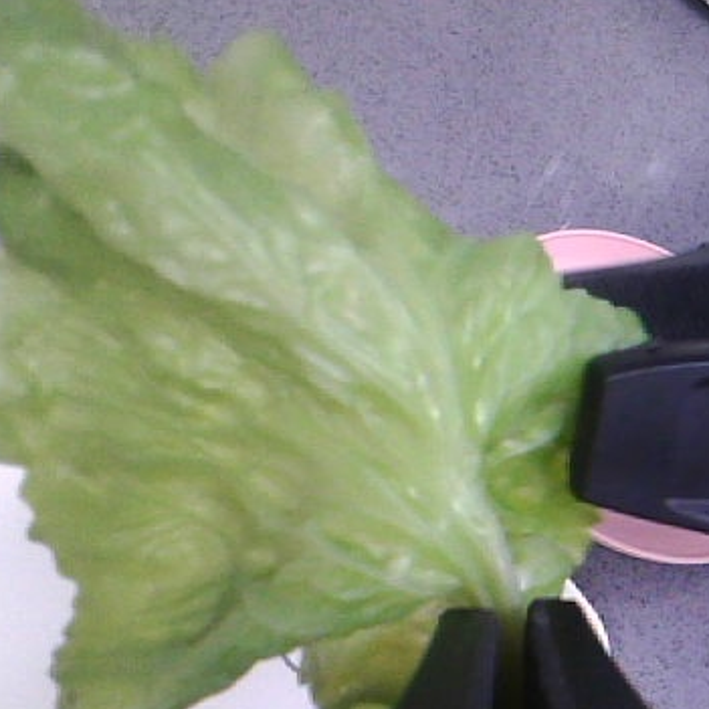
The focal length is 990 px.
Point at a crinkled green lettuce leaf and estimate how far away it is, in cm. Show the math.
Position in the image: (281, 400)
Endpoints: (240, 676), (300, 69)
Apparent size = sqrt((300 - 240)**2 + (676 - 69)**2) = 610 px
True size ~ 7.4 cm
Depth = focal length * true size / apparent size = 990 * 7.4 / 610 = 12.0 cm
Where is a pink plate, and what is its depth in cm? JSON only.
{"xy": [574, 249], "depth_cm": 54.3}
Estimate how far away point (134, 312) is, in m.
0.12
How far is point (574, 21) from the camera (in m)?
0.68
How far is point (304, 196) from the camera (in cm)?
11.3
